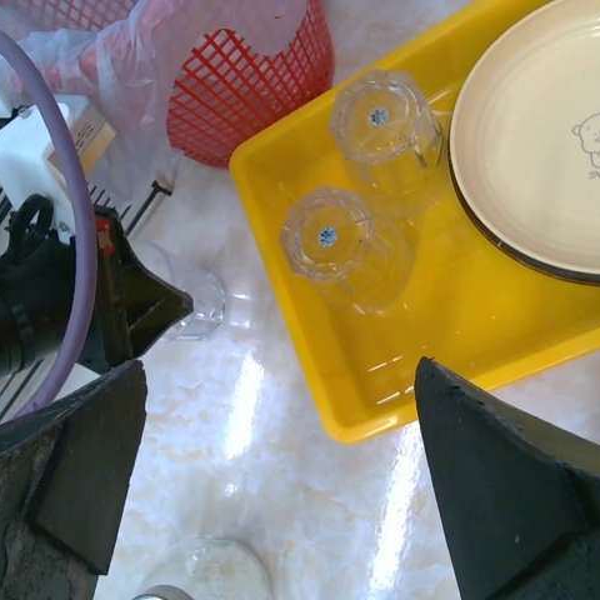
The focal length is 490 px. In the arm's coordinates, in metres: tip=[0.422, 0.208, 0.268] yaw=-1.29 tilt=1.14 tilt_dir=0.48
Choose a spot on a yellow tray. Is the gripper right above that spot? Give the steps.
Yellow tray: pixel (499, 321)
Going straight down, the gripper lands at: (415, 398)
Gap right in the picture ≈ 0.064 m
Gap up in the picture ≈ 0.053 m
Picture right, in the arm's axes = (cos(yaw), sin(yaw)) = (cos(-1.29), sin(-1.29)) = (0.277, -0.961)
Picture up, in the arm's axes = (-sin(yaw), cos(yaw)) = (0.961, 0.277)
Move = gap right × picture right + gap up × picture up = 0.064 × (0.277, -0.961) + 0.053 × (0.961, 0.277) = (0.069, -0.047) m
New position = tip + move = (0.422, 0.208) + (0.069, -0.047) = (0.491, 0.161) m
Length of the move = √(0.069² + (-0.047)²) = 0.083 m
Lined up (within 0.02 m)? 0.083 ≥ 0.02, so no
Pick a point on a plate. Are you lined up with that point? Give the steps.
Plate: pixel (574, 124)
Going straight down, the gripper lands at: (415, 398)
Gap right in the picture ≈ 0.125 m
Gap up in the picture ≈ 0.185 m
Picture right, in the arm's axes = (cos(yaw), sin(yaw)) = (cos(-1.29), sin(-1.29)) = (0.277, -0.961)
Picture up, in the arm's axes = (-sin(yaw), cos(yaw)) = (0.961, 0.277)
Move = gap right × picture right + gap up × picture up = 0.125 × (0.277, -0.961) + 0.185 × (0.961, 0.277) = (0.212, -0.069) m
New position = tip + move = (0.422, 0.208) + (0.212, -0.069) = (0.634, 0.139) m
Length of the move = √(0.212² + (-0.069)²) = 0.223 m
Lined up (within 0.02 m)? 0.223 ≥ 0.02, so no
